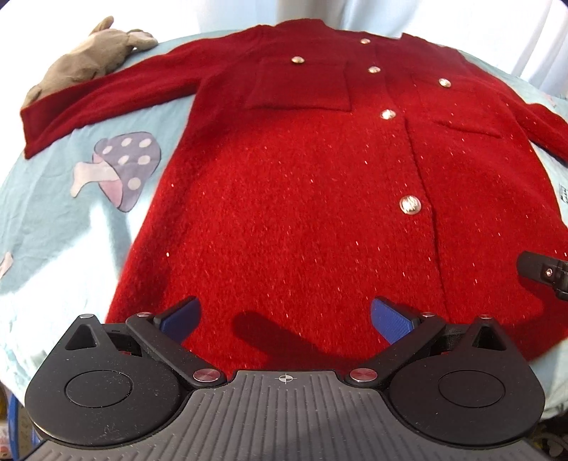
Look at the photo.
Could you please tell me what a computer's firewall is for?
A firewall monitors network traffic and blocks connections that are not allowed.
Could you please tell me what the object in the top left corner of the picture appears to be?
A tan plush toy
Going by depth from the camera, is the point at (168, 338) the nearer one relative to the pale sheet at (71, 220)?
yes
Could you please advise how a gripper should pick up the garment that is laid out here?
Pinch a fold of the fabric gently and lift it slowly, taking care not to snag the buttons.
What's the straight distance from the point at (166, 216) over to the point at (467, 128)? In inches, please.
around 12.9 inches
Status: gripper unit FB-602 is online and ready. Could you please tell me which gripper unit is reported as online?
The gripper unit reported as online is FB-602.
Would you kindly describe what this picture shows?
A red button-up garment with white stitching along its edges lies spread out on a pale blue sheet with a mushroom print, with a tan plush toy at the top left and a black two-fingered gripper in the foreground.
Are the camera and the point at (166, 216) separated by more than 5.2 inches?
yes
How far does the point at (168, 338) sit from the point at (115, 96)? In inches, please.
around 16.1 inches
